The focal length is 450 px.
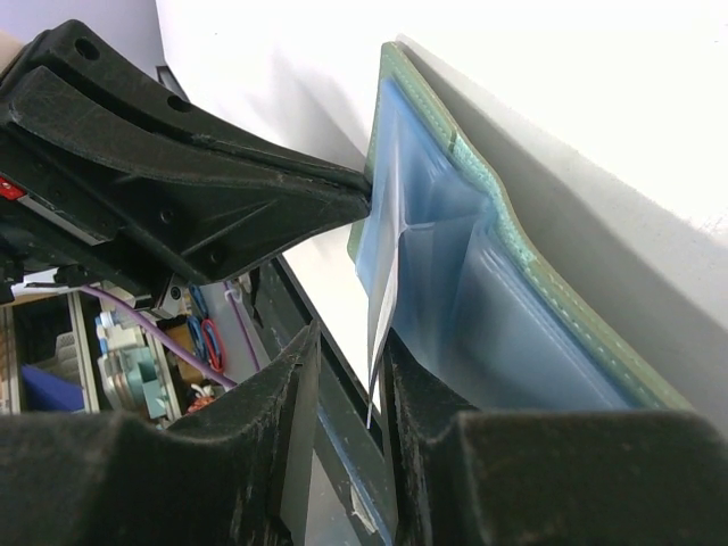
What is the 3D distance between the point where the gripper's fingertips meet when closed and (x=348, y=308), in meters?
0.100

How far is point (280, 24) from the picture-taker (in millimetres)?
231

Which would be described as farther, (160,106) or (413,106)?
(160,106)

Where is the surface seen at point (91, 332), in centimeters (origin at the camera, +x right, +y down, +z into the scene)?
(-142.7, 29.6, 229.1)

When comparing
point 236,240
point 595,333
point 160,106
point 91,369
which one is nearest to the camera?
point 595,333

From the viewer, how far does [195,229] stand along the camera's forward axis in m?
0.187

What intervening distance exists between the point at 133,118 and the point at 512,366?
0.503 feet

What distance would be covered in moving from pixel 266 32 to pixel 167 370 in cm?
215.7

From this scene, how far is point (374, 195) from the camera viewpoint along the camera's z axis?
17.7 cm

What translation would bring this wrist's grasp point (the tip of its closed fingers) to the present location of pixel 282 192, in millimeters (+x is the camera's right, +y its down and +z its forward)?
(-27, -52, 24)

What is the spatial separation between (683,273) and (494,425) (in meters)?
0.082

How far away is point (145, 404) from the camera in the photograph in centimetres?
207.4

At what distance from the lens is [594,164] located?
0.337 ft

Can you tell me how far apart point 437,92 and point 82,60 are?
12.1cm

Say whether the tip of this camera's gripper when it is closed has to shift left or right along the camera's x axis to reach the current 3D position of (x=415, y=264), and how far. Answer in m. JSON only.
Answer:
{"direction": "right", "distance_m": 0.020}

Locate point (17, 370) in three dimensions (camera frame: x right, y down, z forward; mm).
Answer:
(-1637, 444, 2066)

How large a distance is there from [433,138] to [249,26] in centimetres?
20.2

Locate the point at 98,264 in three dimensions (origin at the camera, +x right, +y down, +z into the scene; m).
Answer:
(-0.106, -0.004, 0.174)

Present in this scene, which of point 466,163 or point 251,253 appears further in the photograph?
point 251,253

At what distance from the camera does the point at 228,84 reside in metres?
0.342

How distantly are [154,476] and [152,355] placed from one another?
8.022 ft

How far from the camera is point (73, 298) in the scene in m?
2.331

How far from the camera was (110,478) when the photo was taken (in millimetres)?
36

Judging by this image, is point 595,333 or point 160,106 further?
point 160,106

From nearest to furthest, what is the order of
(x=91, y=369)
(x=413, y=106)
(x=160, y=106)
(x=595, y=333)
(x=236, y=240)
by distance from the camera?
(x=595, y=333) < (x=413, y=106) < (x=160, y=106) < (x=236, y=240) < (x=91, y=369)

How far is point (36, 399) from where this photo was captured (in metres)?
2.061

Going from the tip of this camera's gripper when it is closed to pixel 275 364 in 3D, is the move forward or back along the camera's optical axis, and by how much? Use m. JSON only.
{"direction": "back", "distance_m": 0.043}
